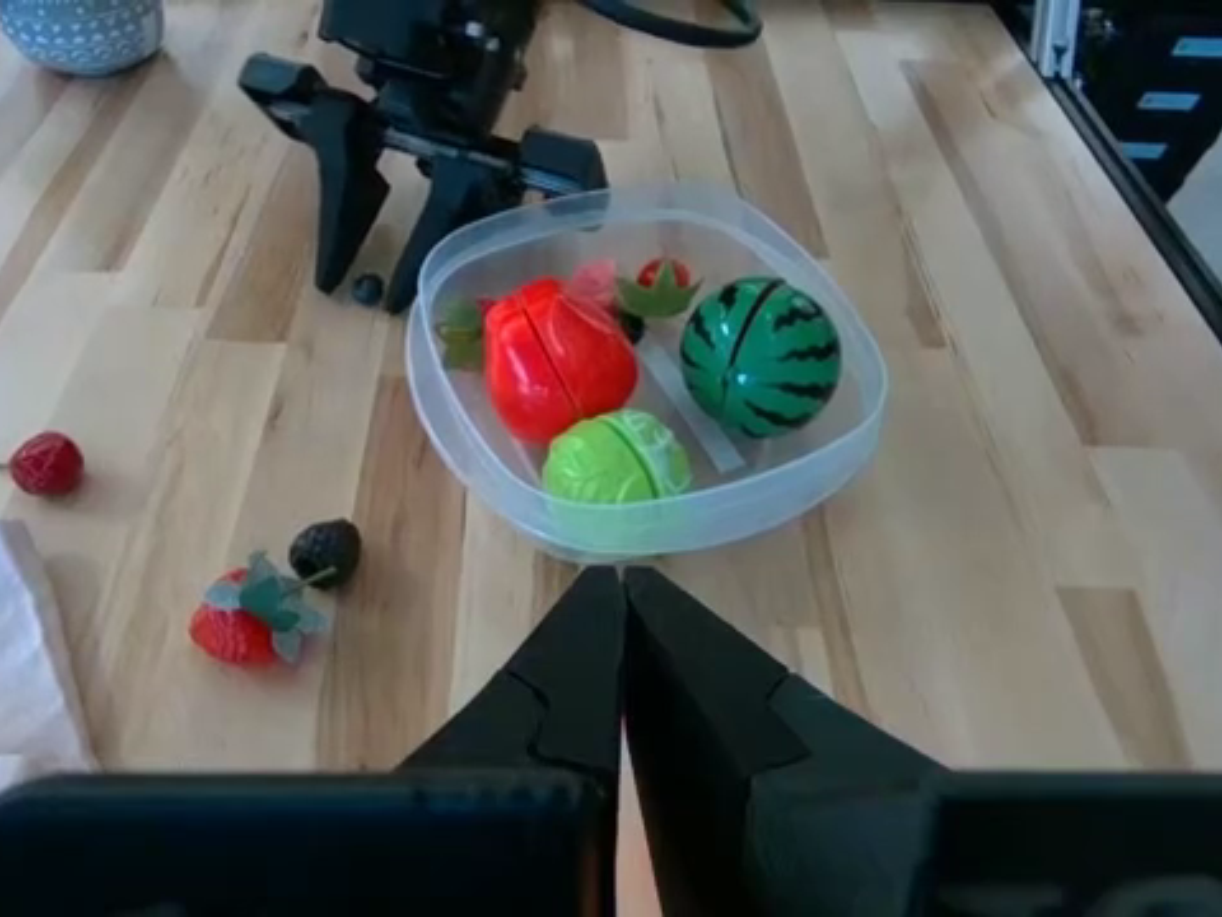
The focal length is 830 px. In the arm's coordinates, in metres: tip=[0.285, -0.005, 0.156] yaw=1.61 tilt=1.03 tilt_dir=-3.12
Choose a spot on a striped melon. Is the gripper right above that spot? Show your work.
Striped melon: pixel (762, 355)
Going straight down, the gripper lands at: (578, 897)
Offset right in the image ≈ 0.067 m
Offset up in the image ≈ 0.168 m
Image right, in the arm's axes = (cos(yaw), sin(yaw)) = (cos(1.61), sin(1.61)) = (-0.039, 0.999)
Image up, in the arm's axes = (-sin(yaw), cos(yaw)) = (-0.999, -0.039)
Move = offset right × image right + offset up × image up = 0.067 × (-0.039, 0.999) + 0.168 × (-0.999, -0.039) = (-0.170, 0.060) m
Target = tip + move = (0.285, -0.005) + (-0.170, 0.060) = (0.115, 0.055) m
Distance to move = √((-0.170)² + 0.060²) = 0.180 m
Lined up (within 0.02 m)? 0.180 ≥ 0.02, so no
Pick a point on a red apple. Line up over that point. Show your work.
Red apple: pixel (558, 355)
Going straight down, the gripper lands at: (578, 897)
Offset right in the image ≈ -0.007 m
Offset up in the image ≈ 0.170 m
Image right, in the arm's axes = (cos(yaw), sin(yaw)) = (cos(1.61), sin(1.61)) = (-0.039, 0.999)
Image up, in the arm's axes = (-sin(yaw), cos(yaw)) = (-0.999, -0.039)
Move = offset right × image right + offset up × image up = -0.007 × (-0.039, 0.999) + 0.170 × (-0.999, -0.039) = (-0.170, -0.014) m
Target = tip + move = (0.285, -0.005) + (-0.170, -0.014) = (0.115, -0.019) m
Distance to move = √((-0.170)² + (-0.014)²) = 0.171 m
Already lined up (within 0.02 m)? 0.171 ≥ 0.02, so no
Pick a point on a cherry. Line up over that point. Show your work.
Cherry: pixel (47, 462)
Going straight down, the gripper lands at: (578, 897)
Offset right in the image ≈ -0.202 m
Offset up in the image ≈ 0.144 m
Image right, in the arm's axes = (cos(yaw), sin(yaw)) = (cos(1.61), sin(1.61)) = (-0.039, 0.999)
Image up, in the arm's axes = (-sin(yaw), cos(yaw)) = (-0.999, -0.039)
Move = offset right × image right + offset up × image up = -0.202 × (-0.039, 0.999) + 0.144 × (-0.999, -0.039) = (-0.136, -0.207) m
Target = tip + move = (0.285, -0.005) + (-0.136, -0.207) = (0.149, -0.212) m
Distance to move = √((-0.136)² + (-0.207)²) = 0.248 m
Already lined up (within 0.02 m)? 0.248 ≥ 0.02, so no
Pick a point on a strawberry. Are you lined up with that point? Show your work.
Strawberry: pixel (248, 620)
Going straight down, the gripper lands at: (578, 897)
Offset right in the image ≈ -0.109 m
Offset up in the image ≈ 0.079 m
Image right, in the arm's axes = (cos(yaw), sin(yaw)) = (cos(1.61), sin(1.61)) = (-0.039, 0.999)
Image up, in the arm's axes = (-sin(yaw), cos(yaw)) = (-0.999, -0.039)
Move = offset right × image right + offset up × image up = -0.109 × (-0.039, 0.999) + 0.079 × (-0.999, -0.039) = (-0.075, -0.112) m
Target = tip + move = (0.285, -0.005) + (-0.075, -0.112) = (0.210, -0.117) m
Distance to move = √((-0.075)² + (-0.112)²) = 0.135 m
Lined up (within 0.02 m)? 0.135 ≥ 0.02, so no
